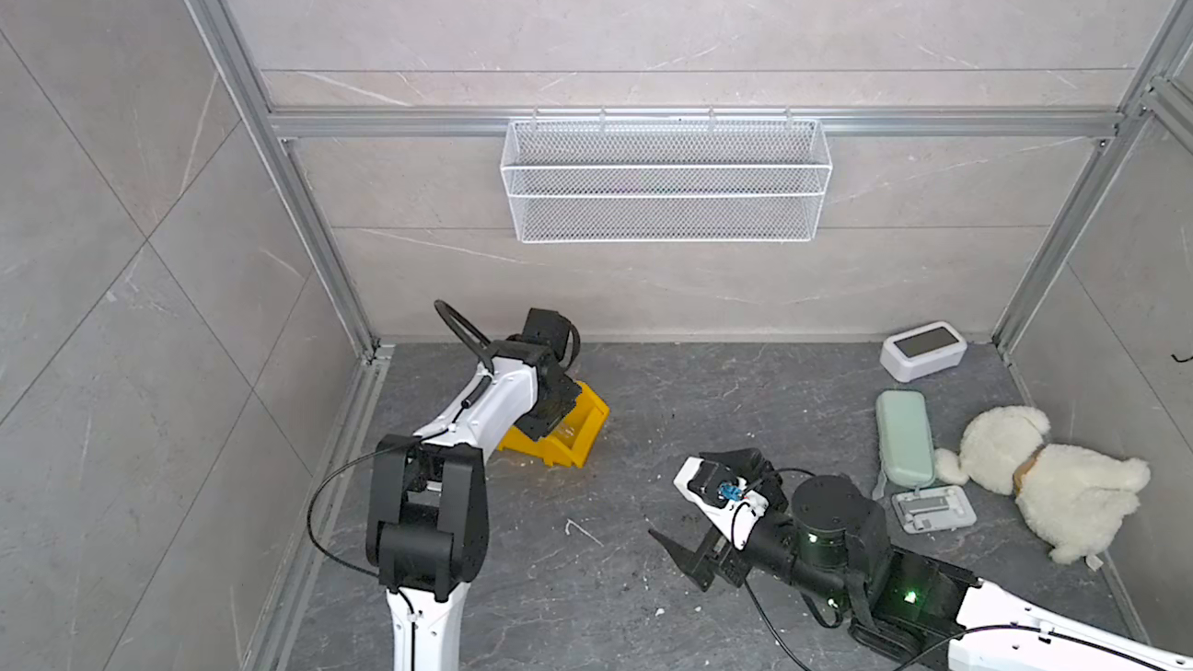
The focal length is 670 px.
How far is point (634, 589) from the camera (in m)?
0.929
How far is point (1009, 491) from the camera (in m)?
0.999
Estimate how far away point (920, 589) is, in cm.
54.0
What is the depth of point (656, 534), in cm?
67.1
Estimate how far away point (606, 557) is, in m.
0.962
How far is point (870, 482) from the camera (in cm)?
104.3
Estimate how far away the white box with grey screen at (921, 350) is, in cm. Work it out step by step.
Actual size ≈ 15.6 cm
Opposite edges: (880, 364), (962, 336)
Size in the image = sqrt((962 - 880)^2 + (364 - 336)^2) = 87 px
Distance = focal length * actual size / size in the image = 670 * 15.6 / 87 = 120.1 cm
